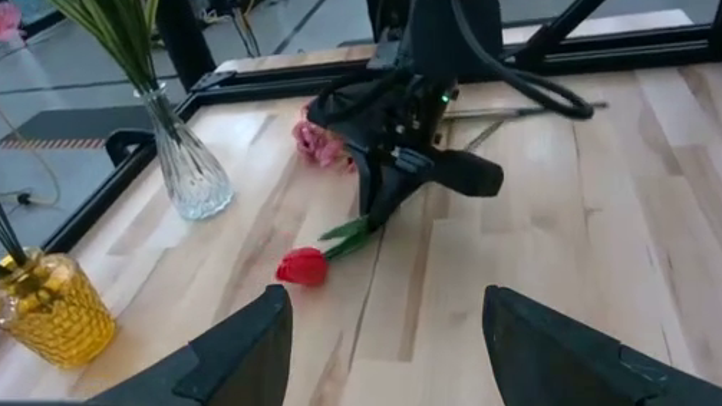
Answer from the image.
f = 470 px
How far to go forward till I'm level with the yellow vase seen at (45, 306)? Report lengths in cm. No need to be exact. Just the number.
21
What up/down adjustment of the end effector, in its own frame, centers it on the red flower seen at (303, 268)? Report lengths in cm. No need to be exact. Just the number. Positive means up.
-12
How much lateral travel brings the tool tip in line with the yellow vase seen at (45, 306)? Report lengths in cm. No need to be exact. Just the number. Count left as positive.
24
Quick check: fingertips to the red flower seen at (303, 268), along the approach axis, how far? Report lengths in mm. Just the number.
263
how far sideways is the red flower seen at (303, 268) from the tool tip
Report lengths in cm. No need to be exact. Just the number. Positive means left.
5
